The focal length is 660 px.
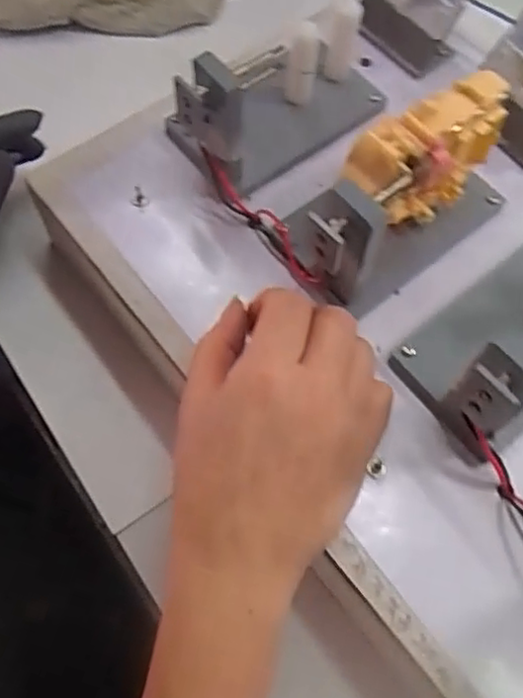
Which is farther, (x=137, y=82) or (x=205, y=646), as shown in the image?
(x=137, y=82)

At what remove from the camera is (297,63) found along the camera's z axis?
0.360m

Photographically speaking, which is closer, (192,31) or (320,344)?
(320,344)

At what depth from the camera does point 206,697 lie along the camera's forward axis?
10.48 inches

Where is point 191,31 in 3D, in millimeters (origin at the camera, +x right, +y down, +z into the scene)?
(-55, -250, 503)

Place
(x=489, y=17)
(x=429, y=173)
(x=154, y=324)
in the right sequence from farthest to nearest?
(x=489, y=17)
(x=154, y=324)
(x=429, y=173)

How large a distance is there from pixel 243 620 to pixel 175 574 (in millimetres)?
32

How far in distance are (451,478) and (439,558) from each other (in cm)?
3.7

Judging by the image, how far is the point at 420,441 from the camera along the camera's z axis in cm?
32.0

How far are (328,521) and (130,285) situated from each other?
0.509 ft

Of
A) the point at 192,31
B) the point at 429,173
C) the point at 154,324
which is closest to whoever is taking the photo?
the point at 429,173

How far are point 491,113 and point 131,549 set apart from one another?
0.290 meters

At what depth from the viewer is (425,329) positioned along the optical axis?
0.338 m

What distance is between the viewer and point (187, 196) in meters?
0.369

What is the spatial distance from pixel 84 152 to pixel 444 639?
310mm

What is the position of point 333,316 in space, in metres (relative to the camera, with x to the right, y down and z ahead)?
(0.033, -0.015, 0.297)

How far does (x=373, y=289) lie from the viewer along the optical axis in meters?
0.350

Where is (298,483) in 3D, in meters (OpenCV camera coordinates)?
(0.015, 0.055, 0.273)

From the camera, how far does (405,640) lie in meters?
0.286

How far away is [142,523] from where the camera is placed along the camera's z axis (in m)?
0.368

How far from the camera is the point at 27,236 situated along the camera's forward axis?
425 mm

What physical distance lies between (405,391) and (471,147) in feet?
0.404
